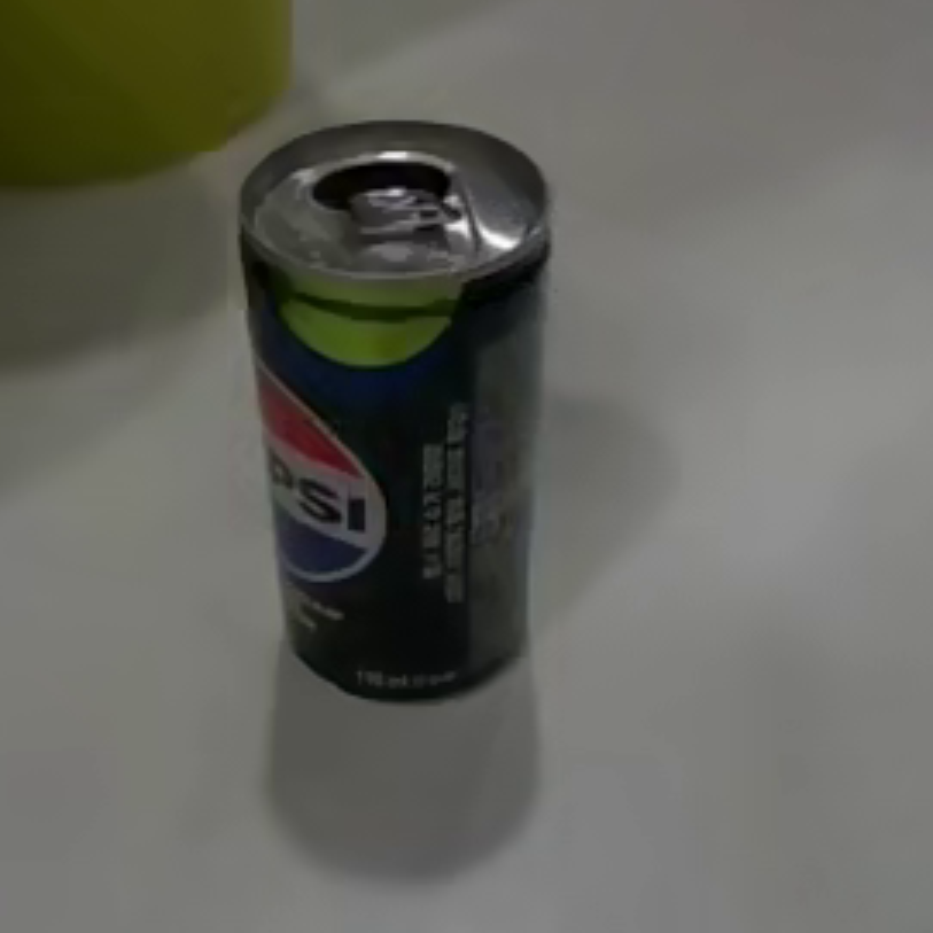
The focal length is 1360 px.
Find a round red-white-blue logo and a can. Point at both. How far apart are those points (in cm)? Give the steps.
Round red-white-blue logo: at (328, 511), depth ≈ 24.1 cm
Can: at (397, 318), depth ≈ 21.0 cm
Offset in the image plane ≈ 3.3 cm
Depth offset = 24.1 - 21.0 = 3.1 cm
Total distance = √(offset in the image plane² + depth offset²) = √(3.3² + 3.1²) = 4.5 cm
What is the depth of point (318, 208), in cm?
22.1
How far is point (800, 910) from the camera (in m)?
0.245
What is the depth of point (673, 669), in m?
0.284
